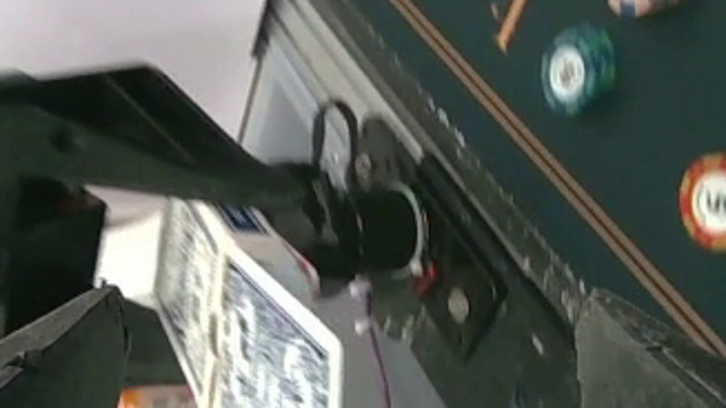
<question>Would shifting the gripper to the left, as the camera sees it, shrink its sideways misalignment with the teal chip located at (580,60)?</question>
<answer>No.</answer>
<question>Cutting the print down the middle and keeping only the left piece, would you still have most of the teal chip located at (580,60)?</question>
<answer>No.</answer>
